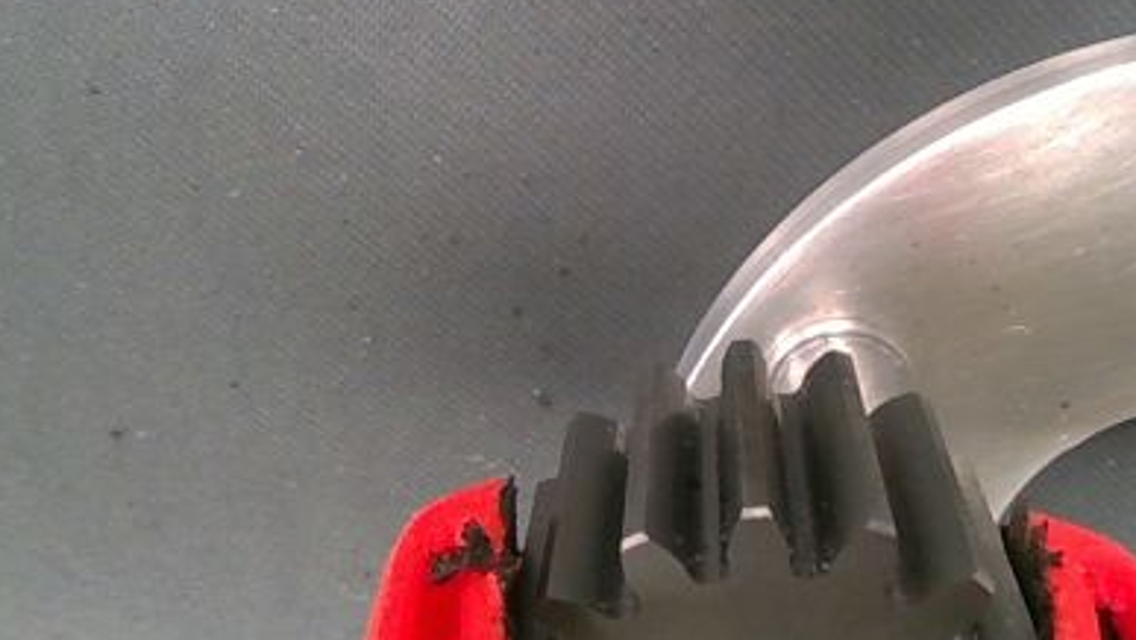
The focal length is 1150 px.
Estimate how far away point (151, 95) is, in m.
0.129
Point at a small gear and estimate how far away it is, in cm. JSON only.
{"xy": [779, 582], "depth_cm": 7.8}
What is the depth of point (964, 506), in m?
0.084
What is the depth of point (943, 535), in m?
0.081
